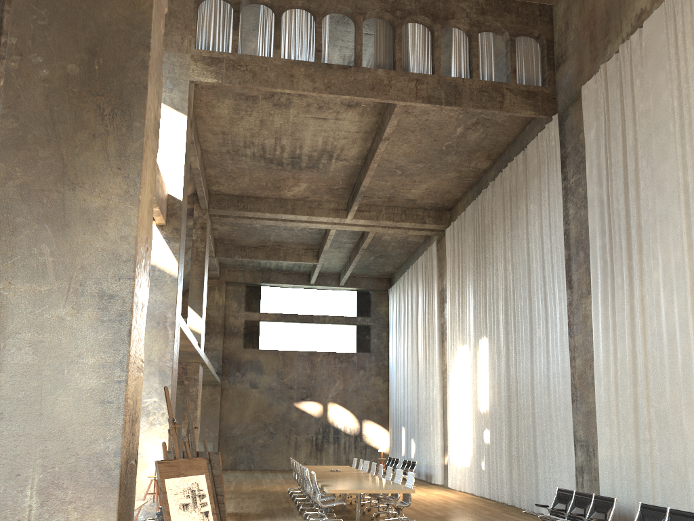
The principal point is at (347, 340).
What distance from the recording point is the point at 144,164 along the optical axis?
4.78 meters

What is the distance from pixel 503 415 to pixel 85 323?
12.4 meters

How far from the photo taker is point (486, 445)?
16.0 meters

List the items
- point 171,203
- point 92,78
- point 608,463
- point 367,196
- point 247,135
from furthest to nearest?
point 367,196 → point 247,135 → point 171,203 → point 608,463 → point 92,78

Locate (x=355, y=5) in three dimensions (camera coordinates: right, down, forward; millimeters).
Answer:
(184, -7273, 12930)

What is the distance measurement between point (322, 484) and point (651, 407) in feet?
19.8

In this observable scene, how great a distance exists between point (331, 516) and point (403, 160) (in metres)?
9.91

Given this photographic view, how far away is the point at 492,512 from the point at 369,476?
2.93 metres

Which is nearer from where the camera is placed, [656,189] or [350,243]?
[656,189]

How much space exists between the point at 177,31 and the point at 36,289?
32.3ft

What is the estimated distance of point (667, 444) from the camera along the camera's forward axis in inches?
359

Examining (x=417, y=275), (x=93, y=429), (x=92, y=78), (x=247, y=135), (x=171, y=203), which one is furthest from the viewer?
(x=417, y=275)

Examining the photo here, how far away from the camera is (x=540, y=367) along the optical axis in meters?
13.3

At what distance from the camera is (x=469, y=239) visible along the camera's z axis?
1811 centimetres

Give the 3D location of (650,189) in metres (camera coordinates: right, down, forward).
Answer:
(4.96, -2.47, 9.72)

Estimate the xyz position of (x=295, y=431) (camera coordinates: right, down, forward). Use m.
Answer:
(-2.43, 4.25, 27.95)

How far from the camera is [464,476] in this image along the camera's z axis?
17.7 metres

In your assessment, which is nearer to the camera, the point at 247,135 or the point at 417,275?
the point at 247,135

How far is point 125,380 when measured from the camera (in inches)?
176

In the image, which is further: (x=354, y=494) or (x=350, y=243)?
(x=350, y=243)

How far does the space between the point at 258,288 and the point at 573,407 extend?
19171 mm

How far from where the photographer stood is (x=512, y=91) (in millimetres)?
13219

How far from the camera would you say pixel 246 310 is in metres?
28.4
